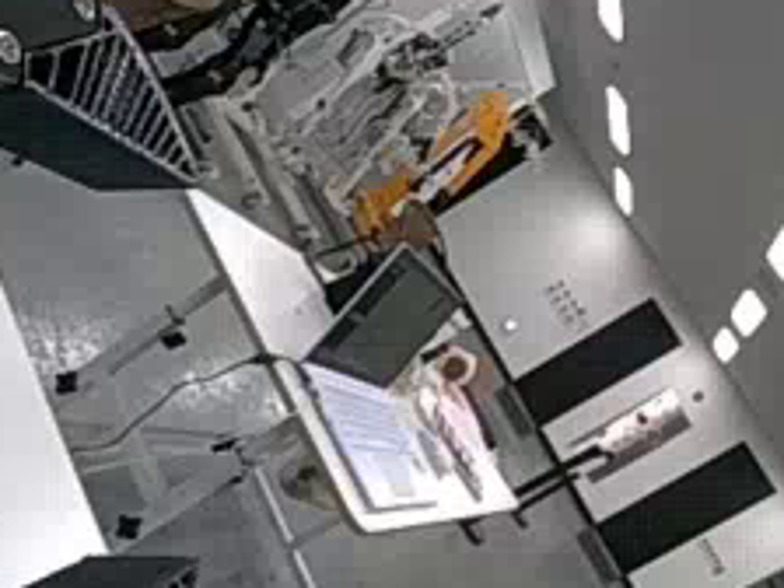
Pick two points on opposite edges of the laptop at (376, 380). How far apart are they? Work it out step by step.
True size ≈ 34.1 cm
Edge pixels: (363, 490), (393, 254)
Size in pixels = √((393 - 363)² + (490 - 254)²) = 238 px
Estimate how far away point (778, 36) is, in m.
3.748
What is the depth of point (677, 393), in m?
8.375
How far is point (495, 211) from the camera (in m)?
8.432
